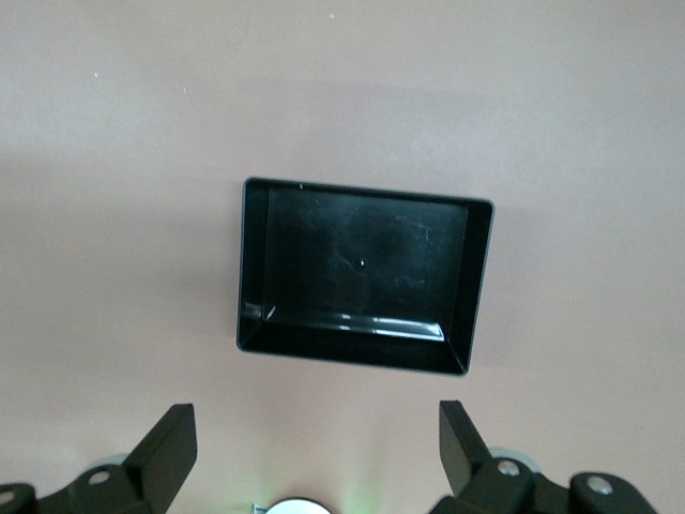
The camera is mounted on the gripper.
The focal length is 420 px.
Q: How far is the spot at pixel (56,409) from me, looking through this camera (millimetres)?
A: Looks like 745 millimetres.
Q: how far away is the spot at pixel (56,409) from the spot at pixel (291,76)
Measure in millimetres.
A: Looks like 715 millimetres.
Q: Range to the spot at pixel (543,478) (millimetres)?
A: Roughly 106 millimetres from the viewpoint.
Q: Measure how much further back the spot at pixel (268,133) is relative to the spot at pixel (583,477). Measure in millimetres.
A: Roughly 521 millimetres.
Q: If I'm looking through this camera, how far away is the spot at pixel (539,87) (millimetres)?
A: Maybe 577 millimetres.
